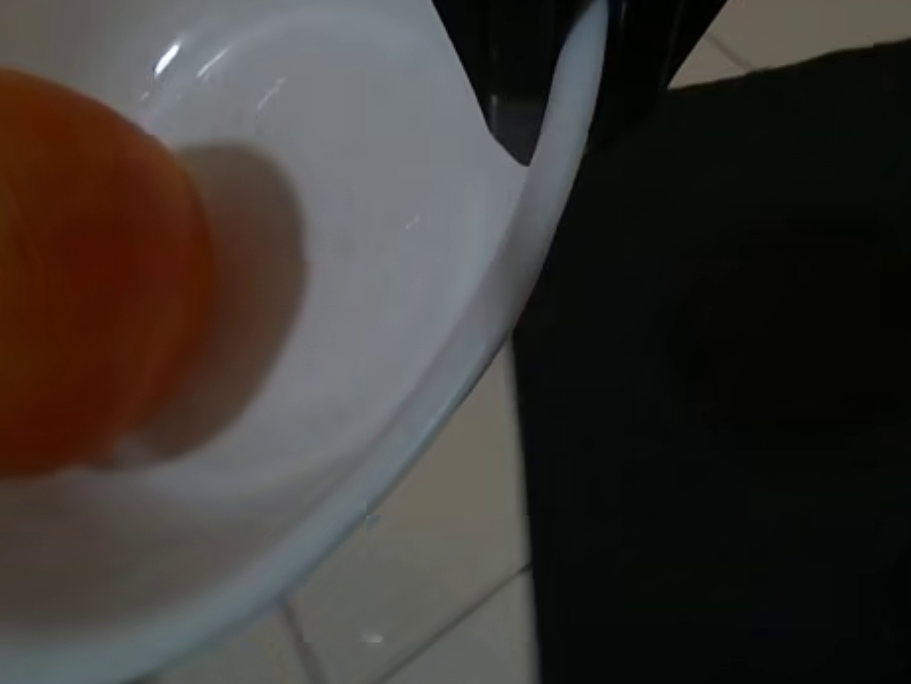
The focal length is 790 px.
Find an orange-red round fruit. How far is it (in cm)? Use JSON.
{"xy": [38, 250], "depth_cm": 11.0}
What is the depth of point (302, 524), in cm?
7.9
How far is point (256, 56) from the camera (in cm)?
15.9
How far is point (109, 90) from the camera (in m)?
0.17
